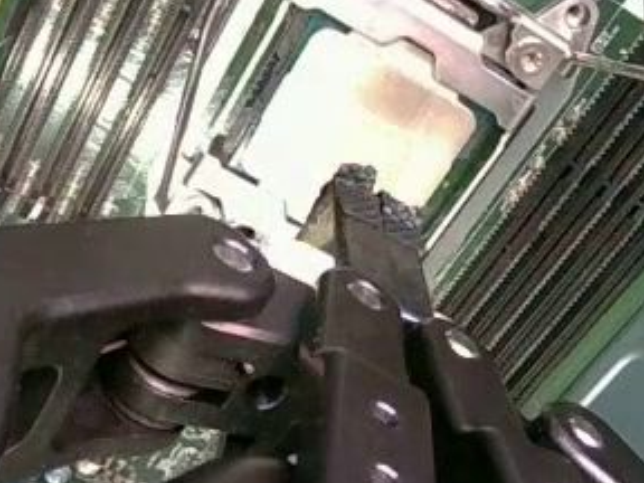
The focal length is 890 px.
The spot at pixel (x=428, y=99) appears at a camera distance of 20.0 cm.
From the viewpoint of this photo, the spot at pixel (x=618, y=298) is 23.1 cm away.
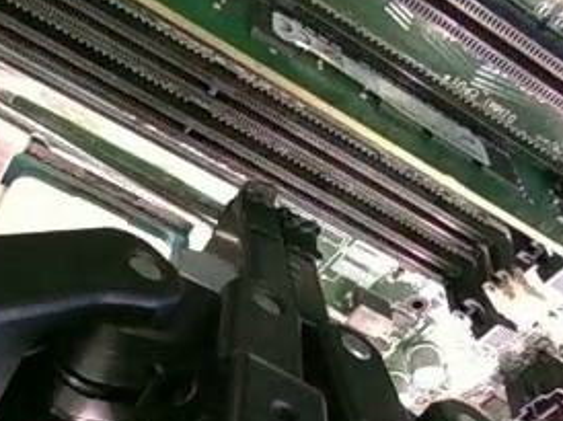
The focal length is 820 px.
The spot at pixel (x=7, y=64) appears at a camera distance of 16.1 cm.
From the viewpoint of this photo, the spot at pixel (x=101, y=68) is 15.8 cm away.
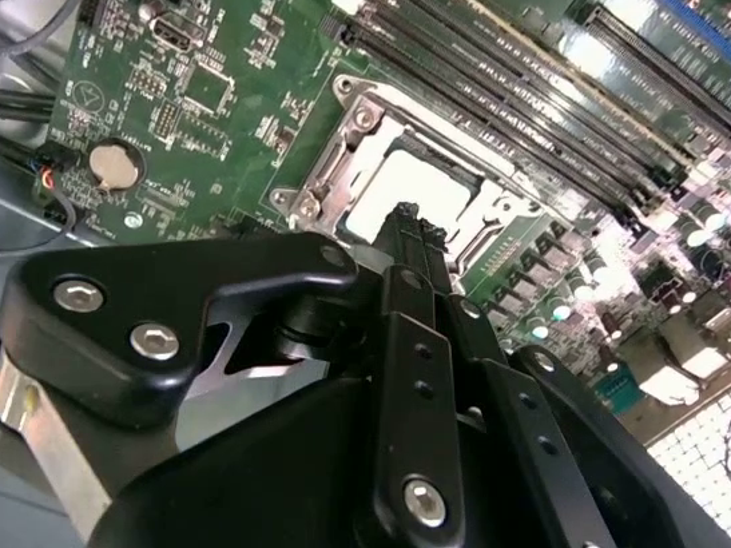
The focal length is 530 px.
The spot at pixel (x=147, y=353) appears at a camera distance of 7.0 cm.
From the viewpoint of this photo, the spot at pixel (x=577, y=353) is 27.4 cm away.
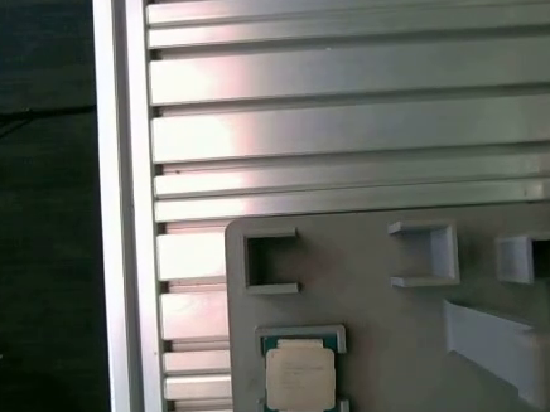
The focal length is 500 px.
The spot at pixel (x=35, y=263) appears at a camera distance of 121.2 cm.
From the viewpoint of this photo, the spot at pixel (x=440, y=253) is 30.2 cm away.
